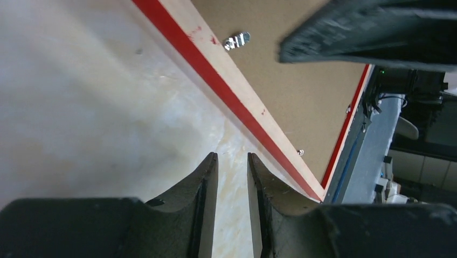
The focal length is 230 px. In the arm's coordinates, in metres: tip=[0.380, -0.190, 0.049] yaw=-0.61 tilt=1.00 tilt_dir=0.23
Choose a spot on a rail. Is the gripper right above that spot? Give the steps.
Rail: at (226, 91)
Going straight down, the gripper lands at: (198, 148)
Offset right in the image ≈ 0.017 m
Offset up in the image ≈ 0.042 m
Image right, in the arm's axes = (cos(yaw), sin(yaw)) = (cos(-0.61), sin(-0.61)) = (0.820, -0.573)
Image up, in the arm's axes = (-sin(yaw), cos(yaw)) = (0.573, 0.820)
Move = offset right × image right + offset up × image up = 0.017 × (0.820, -0.573) + 0.042 × (0.573, 0.820) = (0.038, 0.025) m
New position = tip + move = (0.380, -0.190) + (0.038, 0.025) = (0.418, -0.165) m
Length of the move = √(0.038² + 0.025²) = 0.045 m
Lined up (within 0.02 m)? 0.045 ≥ 0.02, so no
